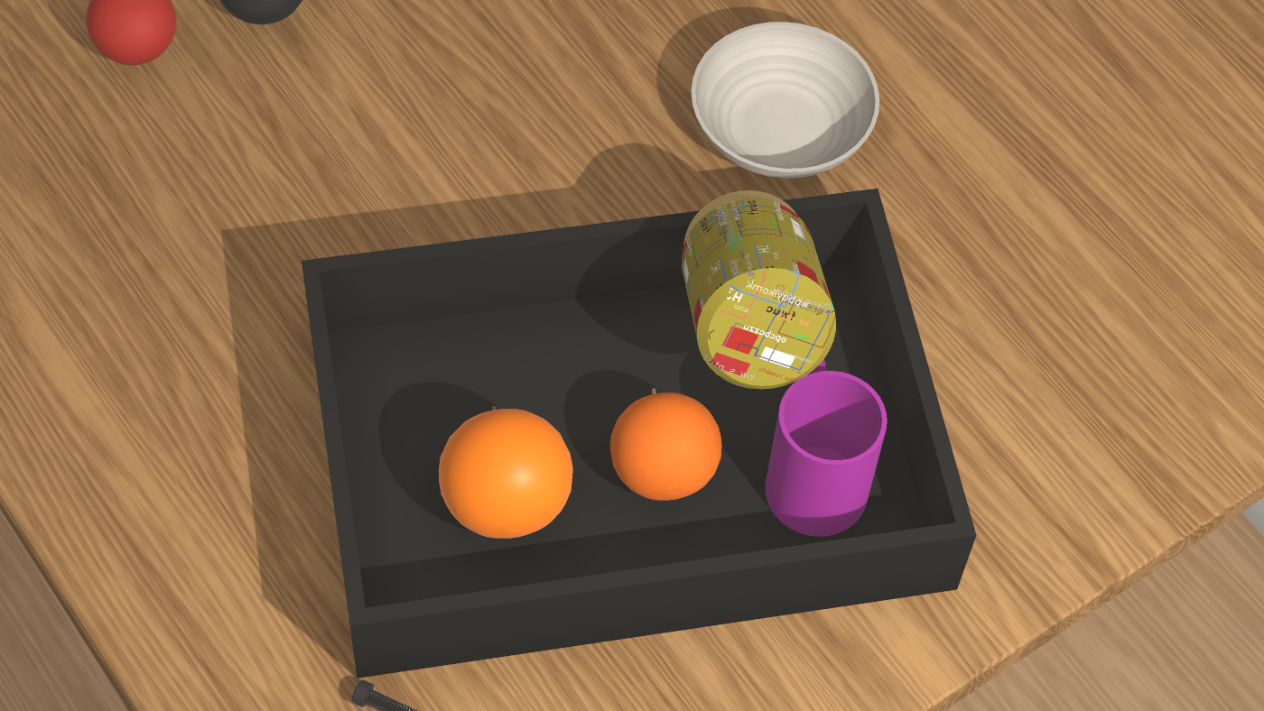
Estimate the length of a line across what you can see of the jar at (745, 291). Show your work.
True span ~ 8.3 cm
Edge pixels: (690, 304), (823, 274)
Apparent span = sqrt((823 - 690)**2 + (304 - 274)**2) = 136 px
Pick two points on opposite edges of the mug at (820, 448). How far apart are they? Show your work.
True span ~ 6.5 cm
Edge pixels: (773, 436), (876, 463)
Apparent span = sqrt((876 - 773)**2 + (463 - 436)**2) = 106 px
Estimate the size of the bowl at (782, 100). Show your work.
True span ~ 13.0 cm
Edge pixels: (692, 100), (878, 100)
Apparent span = 878 - 692 = 186 px
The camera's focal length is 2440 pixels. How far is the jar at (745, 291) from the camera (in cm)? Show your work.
Distance = focal length * true span / apparent span = 2440 * 8.3 / 136 = 148.9 cm
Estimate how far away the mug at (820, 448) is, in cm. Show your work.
Distance = focal length * true span / apparent span = 2440 * 6.5 / 106 = 149.6 cm
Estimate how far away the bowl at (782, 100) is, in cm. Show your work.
Distance = focal length * true span / apparent span = 2440 * 13.0 / 186 = 170.5 cm
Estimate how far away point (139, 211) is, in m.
1.664
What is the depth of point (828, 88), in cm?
173.2
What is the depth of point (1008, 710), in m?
2.201
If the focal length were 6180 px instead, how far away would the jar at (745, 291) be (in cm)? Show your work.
Distance = focal length * true span / apparent span = 6180 * 8.3 / 136 = 377.2 cm
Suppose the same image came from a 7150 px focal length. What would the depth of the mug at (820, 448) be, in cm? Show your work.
Distance = focal length * true span / apparent span = 7150 * 6.5 / 106 = 438.4 cm
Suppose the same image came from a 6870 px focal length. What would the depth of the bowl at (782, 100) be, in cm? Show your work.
Distance = focal length * true span / apparent span = 6870 * 13.0 / 186 = 480.2 cm
